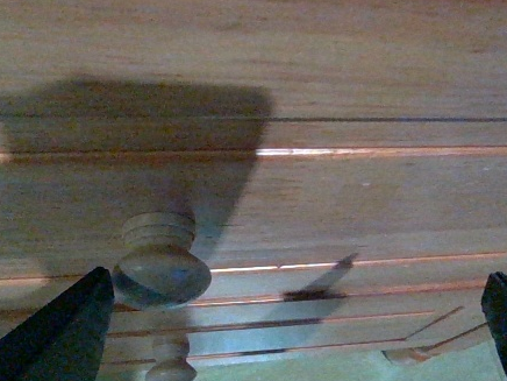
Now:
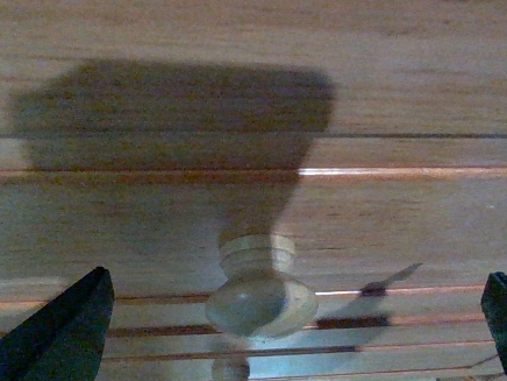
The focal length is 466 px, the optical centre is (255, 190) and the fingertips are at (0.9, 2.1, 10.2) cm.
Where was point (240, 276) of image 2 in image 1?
[136, 251]
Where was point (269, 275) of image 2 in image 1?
[160, 250]
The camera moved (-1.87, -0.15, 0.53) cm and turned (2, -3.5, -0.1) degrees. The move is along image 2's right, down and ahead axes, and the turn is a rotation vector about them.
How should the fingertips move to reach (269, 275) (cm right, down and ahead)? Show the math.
Match in image 1: (160, 250)
Lens distortion: small
With the camera's turn undone = (160, 250) rotated by (-2, 3.5, 0.1) degrees = (189, 266)
Shift in x = 189 − 269 = -80 px
Pixels from centre = 189 − 255 = -66 px
Depth = (focal length × move right − pixels from centre × move ahead) ÷ shift = (466 × (-1.87) − (-66) × 0.53) ÷ (-80) = (-871.42 − (-34.98)) ÷ (-80) = -836.44 ÷ (-80) = 10.5 cm
Right of the camera = (x − centre x) × depth ÷ focal length = (269 − 255) × 10.5 ÷ 466 = 0.3 cm
Down from the camera = (y − centre y) × depth ÷ focal length = (275 − 190) × 10.5 ÷ 466 = 1.9 cm
From the fingertips = (right, down, depth) − fingertips = (0.3, 1.9, 10.5) − (0.9, 2.1, 10.2) = (-0.6, -0.2, 0.3) cm
Would the fingertips close on that exact spot? yes
